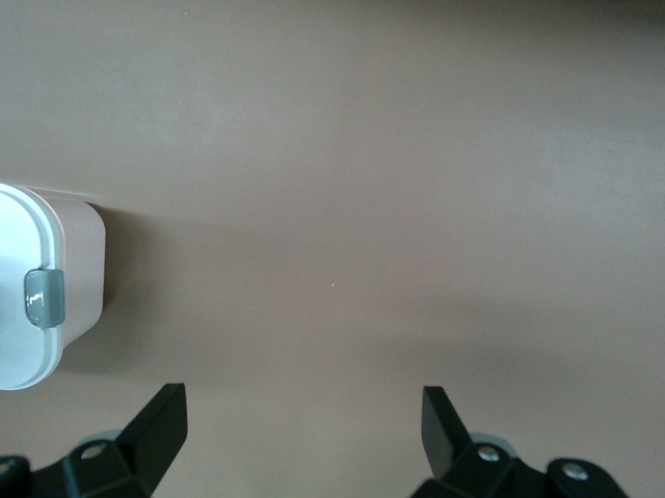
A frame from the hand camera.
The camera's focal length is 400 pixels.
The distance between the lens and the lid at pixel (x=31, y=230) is 0.43m.
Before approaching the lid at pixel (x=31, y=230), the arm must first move 0.32m to the left and 0.05m up.
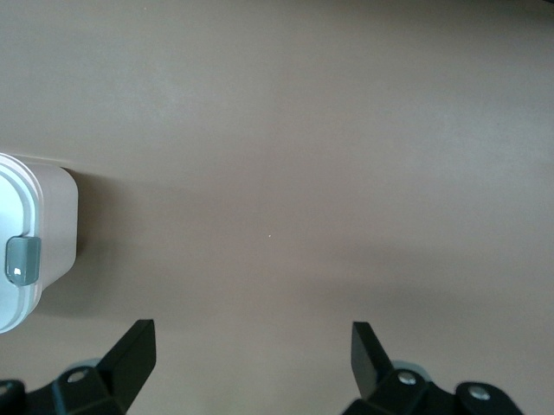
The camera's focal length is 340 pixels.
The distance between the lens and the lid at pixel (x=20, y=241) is 0.43m.
